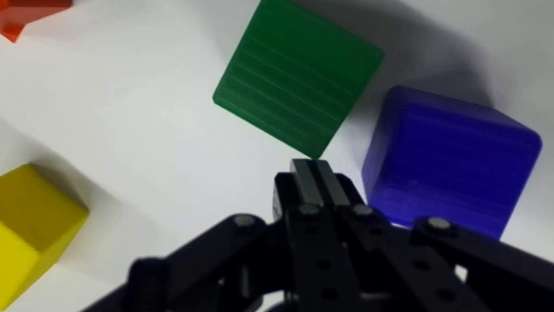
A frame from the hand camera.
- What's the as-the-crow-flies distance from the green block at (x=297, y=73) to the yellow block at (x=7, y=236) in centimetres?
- 16.3cm.
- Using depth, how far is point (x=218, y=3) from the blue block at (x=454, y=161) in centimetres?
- 12.7cm.
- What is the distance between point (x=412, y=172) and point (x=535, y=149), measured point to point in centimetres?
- 4.2cm.
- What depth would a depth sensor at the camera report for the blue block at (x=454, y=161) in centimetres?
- 17.4cm.
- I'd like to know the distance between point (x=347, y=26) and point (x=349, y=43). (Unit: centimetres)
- 5.0cm.
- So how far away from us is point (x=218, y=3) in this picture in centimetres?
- 21.4cm.
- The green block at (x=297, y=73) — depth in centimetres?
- 17.1cm.
